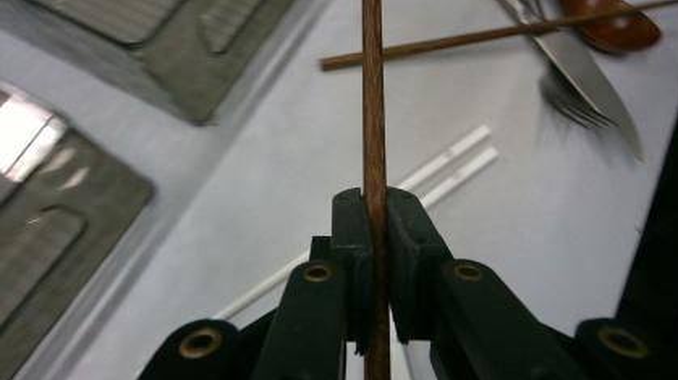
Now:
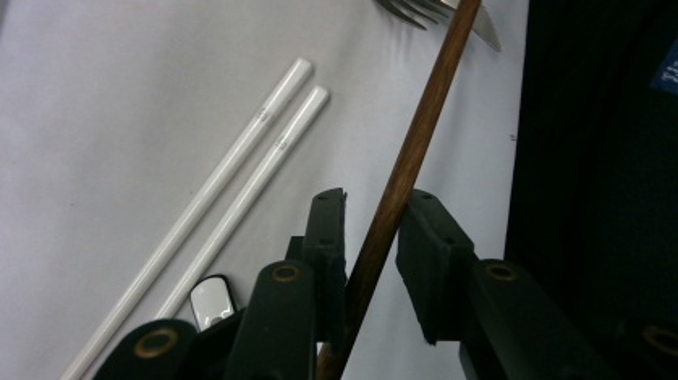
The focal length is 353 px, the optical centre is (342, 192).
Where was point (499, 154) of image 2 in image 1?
[623, 238]
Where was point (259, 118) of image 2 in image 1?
[444, 156]
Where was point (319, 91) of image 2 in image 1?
[491, 150]
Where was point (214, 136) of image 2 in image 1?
[407, 158]
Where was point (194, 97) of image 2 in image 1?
[401, 129]
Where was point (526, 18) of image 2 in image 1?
[667, 144]
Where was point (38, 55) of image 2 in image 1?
[309, 75]
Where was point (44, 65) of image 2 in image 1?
[311, 82]
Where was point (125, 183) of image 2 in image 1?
[338, 170]
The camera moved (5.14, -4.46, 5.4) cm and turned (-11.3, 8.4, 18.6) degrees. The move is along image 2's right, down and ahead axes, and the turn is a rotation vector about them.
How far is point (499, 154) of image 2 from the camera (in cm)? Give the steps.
Same point in image 1: (623, 238)
Lens distortion: small
Without the rotation = (623, 238) rotated by (11.3, -8.4, -18.6) degrees = (541, 91)
Disparity in y = 91 - 154 = -63 px
Pixels from centre = 91 - 192 = -101 px
Depth = (focal length * move down - pixels from centre * move ahead) / disparity = (353 * (-4.46) - (-101) * 5.4) / (-63) = (-1574.38 - (-545.4)) / (-63) = -1028.98 / (-63) = 16.3 cm
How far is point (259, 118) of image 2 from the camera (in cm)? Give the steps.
Same point in image 1: (444, 156)
Lens distortion: small
Without the rotation = (444, 156) rotated by (11.3, -8.4, -18.6) degrees = (366, 63)
Disparity in x = 366 - 259 = 107 px
Pixels from centre = 366 - 342 = 24 px
Depth = (focal length * move right - pixels from centre * move ahead) / disparity = (353 * 5.14 - 24 * 5.4) / 107 = (1814.42 - 129.6) / 107 = 1684.82 / 107 = 15.7 cm
